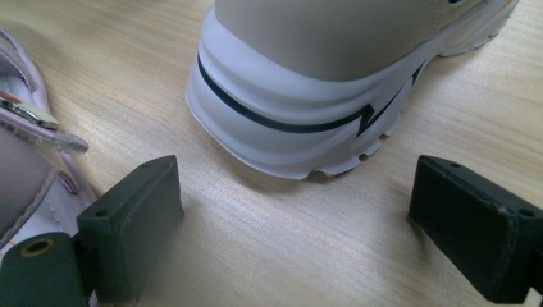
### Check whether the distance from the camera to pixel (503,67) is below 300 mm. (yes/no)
yes

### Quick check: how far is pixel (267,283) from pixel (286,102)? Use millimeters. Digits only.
58

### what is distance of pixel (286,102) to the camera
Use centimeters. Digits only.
7.8

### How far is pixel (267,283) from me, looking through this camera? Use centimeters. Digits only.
9.0

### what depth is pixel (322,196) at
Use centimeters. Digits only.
10.3

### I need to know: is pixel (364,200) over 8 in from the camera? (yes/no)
no

